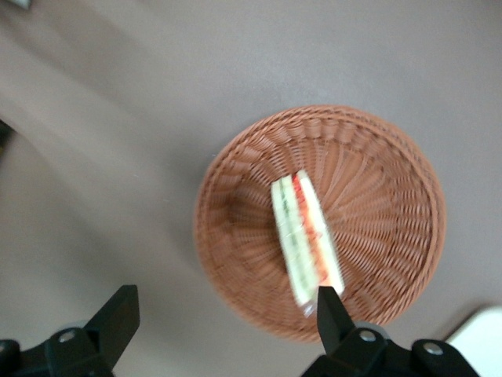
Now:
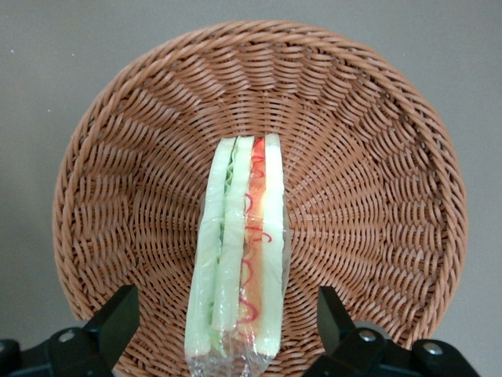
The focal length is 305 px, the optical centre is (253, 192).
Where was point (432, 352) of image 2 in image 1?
on the gripper
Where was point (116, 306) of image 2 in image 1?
on the gripper
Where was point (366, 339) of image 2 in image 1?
on the gripper
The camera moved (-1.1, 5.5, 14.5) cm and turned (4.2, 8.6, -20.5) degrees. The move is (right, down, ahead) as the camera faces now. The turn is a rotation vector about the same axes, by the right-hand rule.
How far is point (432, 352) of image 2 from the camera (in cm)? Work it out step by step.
Same point in image 1: it moves with the camera, so can't triangulate
Depth by eye ≈ 9.3 cm
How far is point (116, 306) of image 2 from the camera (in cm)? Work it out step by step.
Same point in image 1: it moves with the camera, so can't triangulate
Depth by eye ≈ 12.5 cm
